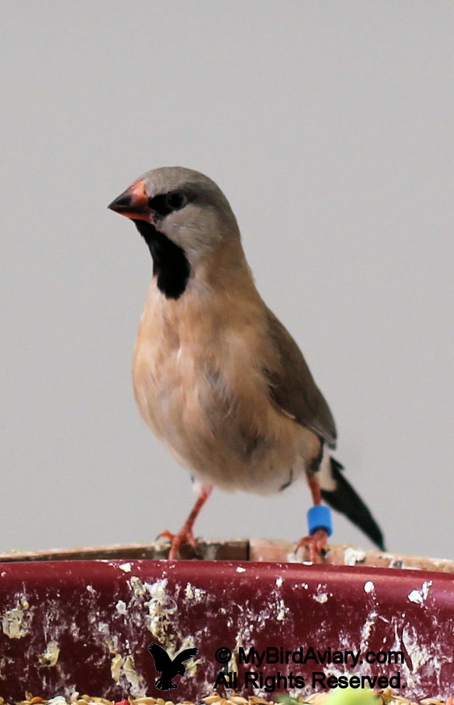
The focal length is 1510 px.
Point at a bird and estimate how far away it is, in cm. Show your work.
Pixel: (226, 361)
Endpoints: (147, 172), (311, 555)
Size in pixels = sqrt((311 - 147)**2 + (555 - 172)**2) = 417 px
Actual size ~ 8.3 cm
Depth = focal length * actual size / size in pixels = 1510 * 8.3 / 417 = 30.1 cm
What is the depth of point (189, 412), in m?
0.297
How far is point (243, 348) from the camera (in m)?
0.301
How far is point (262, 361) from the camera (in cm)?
30.4
